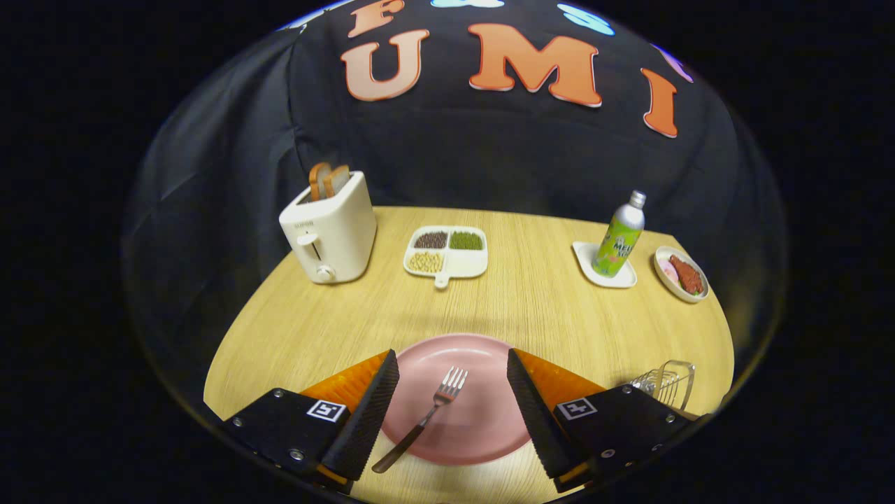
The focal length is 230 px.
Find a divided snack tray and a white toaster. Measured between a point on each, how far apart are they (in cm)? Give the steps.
Divided snack tray: at (464, 263), depth: about 42.7 cm
White toaster: at (327, 226), depth: about 30.8 cm
Gap across the image: about 22.2 cm
Depth gap = 42.7 - 30.8 = 11.9 cm
Total distance = sqrt(gap across the image^2 + depth gap^2) = sqrt(22.2^2 + 11.9^2) = 25.2 cm
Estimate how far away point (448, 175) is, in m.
0.650
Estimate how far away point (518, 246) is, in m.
0.488
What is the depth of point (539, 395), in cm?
8.1
